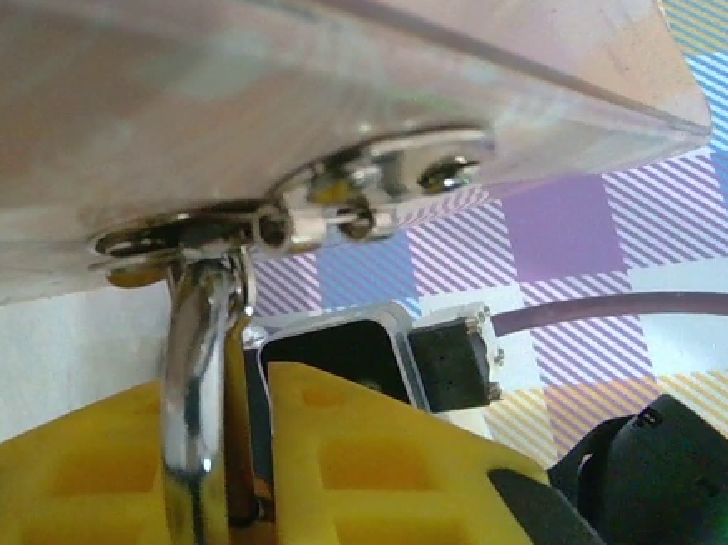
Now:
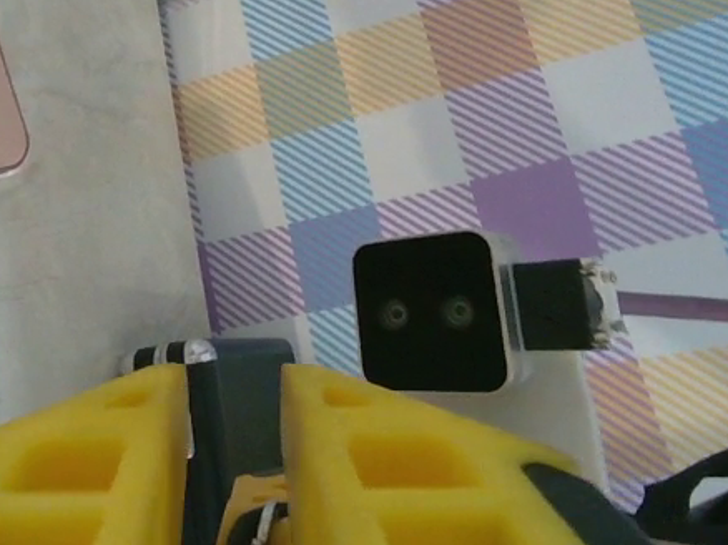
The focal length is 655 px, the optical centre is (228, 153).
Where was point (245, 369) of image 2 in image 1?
hidden
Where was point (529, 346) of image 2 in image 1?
moved
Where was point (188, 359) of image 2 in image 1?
[245, 344]
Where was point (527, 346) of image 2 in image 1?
moved
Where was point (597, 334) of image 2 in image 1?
moved
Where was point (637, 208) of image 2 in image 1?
[663, 227]
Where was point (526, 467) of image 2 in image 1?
on the gripper
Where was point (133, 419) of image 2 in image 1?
on the gripper
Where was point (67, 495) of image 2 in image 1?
on the gripper
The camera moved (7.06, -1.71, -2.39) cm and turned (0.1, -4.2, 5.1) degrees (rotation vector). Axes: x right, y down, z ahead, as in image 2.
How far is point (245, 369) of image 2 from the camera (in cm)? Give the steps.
Same point in image 1: hidden, so can't triangulate
Depth ≈ 44.2 cm
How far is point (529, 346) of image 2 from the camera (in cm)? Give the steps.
Same point in image 1: it moved, so can't triangulate
Depth ≈ 16.9 cm
